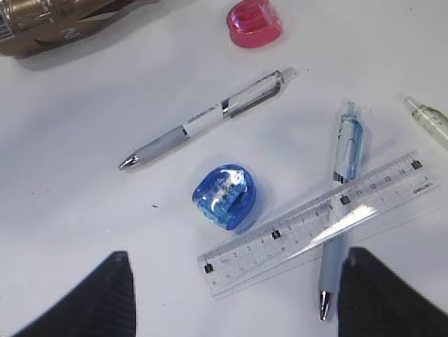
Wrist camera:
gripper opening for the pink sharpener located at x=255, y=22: 4.0 centimetres
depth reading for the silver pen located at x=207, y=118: 34.2 centimetres
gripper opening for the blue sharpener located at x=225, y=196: 3.8 centimetres
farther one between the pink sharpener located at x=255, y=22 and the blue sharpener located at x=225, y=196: the pink sharpener
